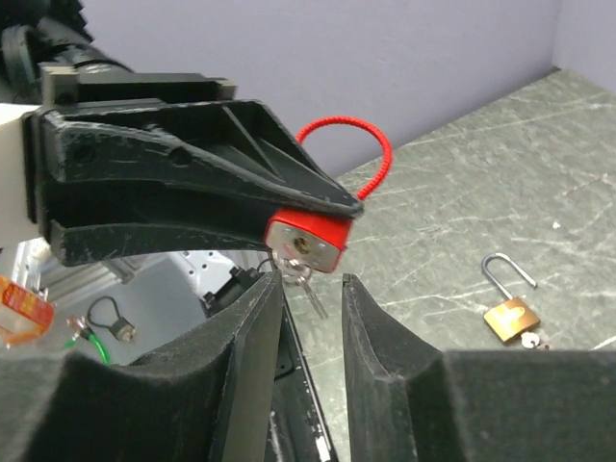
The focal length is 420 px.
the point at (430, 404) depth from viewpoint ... 3.8 cm
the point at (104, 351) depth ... 76.2 cm
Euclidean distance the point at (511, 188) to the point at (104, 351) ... 77.1 cm
